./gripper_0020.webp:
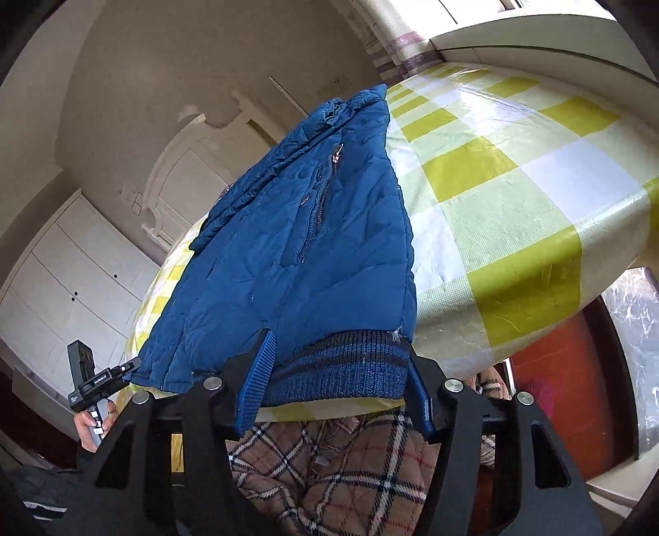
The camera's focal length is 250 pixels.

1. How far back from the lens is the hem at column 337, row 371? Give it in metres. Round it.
Looking through the camera, the hem at column 337, row 371 is about 0.09 metres away.
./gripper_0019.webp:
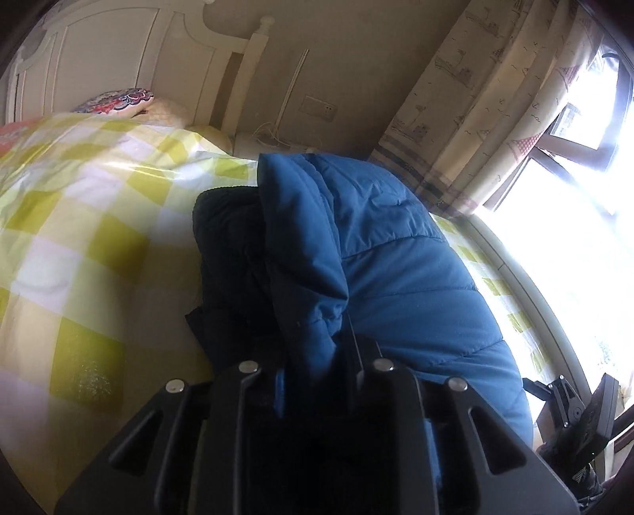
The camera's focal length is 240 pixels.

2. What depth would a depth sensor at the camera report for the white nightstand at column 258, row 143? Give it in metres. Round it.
In this image, the depth of the white nightstand at column 258, row 143 is roughly 0.91 metres.
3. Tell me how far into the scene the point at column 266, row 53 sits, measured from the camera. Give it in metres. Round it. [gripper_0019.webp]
The image puts the point at column 266, row 53 at a depth of 0.73 metres.
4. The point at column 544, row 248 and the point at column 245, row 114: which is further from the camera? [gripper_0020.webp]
As for the point at column 544, row 248 and the point at column 245, row 114, the farther away is the point at column 245, row 114.
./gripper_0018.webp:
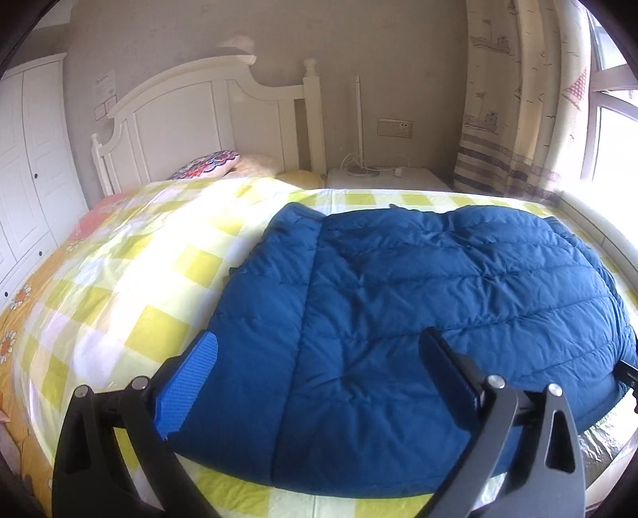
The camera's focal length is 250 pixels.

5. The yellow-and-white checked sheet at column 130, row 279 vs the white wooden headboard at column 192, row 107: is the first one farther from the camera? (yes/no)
No.
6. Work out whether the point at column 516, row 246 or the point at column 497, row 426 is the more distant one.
In this photo, of the point at column 516, row 246 and the point at column 497, row 426, the more distant one is the point at column 516, row 246.
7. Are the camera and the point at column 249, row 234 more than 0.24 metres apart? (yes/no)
Yes.
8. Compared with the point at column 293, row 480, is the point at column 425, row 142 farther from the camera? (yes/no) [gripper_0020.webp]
No.
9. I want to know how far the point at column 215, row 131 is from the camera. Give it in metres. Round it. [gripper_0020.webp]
The point at column 215, row 131 appears at a camera distance of 1.19 metres.
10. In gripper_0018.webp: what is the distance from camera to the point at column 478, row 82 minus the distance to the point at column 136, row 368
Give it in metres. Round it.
The depth gap between the point at column 136, row 368 and the farther point at column 478, row 82 is 0.45 metres.
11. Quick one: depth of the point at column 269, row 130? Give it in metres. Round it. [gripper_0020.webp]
From the lens, the point at column 269, row 130 is about 1.18 metres away.
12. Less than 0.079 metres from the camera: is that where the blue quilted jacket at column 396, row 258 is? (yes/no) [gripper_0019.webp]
No.
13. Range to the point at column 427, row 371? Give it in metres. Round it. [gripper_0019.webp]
The distance from the camera to the point at column 427, row 371 comes out to 0.11 metres.
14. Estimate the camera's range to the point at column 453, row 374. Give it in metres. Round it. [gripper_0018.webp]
The distance from the camera to the point at column 453, row 374 comes out to 0.07 metres.
